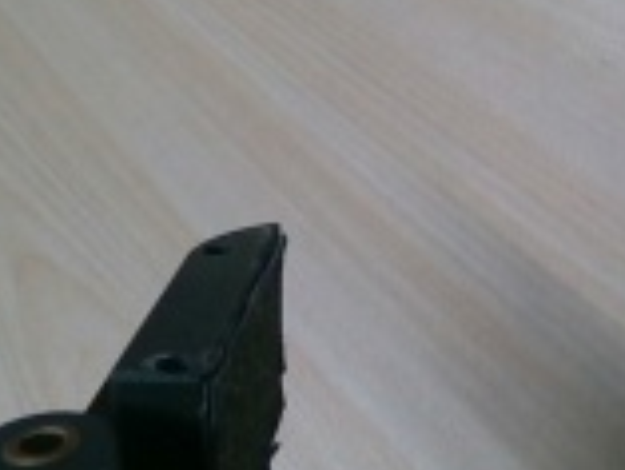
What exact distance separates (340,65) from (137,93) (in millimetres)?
59

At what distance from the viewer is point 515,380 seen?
0.463 feet

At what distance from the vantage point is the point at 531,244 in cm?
15.0

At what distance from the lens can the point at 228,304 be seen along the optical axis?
0.085m

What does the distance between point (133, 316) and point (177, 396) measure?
12.2 cm

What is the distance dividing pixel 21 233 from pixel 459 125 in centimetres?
11.7

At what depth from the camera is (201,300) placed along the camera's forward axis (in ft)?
0.281

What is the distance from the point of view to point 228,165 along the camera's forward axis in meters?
0.196

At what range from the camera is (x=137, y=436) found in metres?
0.073

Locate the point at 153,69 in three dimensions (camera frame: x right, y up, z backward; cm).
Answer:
(-4.0, 4.2, -22.3)

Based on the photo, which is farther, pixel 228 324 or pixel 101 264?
pixel 101 264

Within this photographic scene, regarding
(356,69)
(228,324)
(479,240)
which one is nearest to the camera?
(228,324)

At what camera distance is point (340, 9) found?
198 millimetres

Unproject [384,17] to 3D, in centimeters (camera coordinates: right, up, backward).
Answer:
(1.6, 4.8, -19.0)

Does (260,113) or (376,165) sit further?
(260,113)

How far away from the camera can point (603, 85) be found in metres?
0.155

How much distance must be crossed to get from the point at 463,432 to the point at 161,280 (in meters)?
0.079

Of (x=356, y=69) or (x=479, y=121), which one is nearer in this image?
(x=479, y=121)

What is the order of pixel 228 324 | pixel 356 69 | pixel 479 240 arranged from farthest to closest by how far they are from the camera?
pixel 356 69
pixel 479 240
pixel 228 324

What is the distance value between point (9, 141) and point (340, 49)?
0.102 metres

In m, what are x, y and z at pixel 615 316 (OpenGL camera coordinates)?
(0.049, -0.013, -0.137)

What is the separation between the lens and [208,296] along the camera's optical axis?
0.086 m
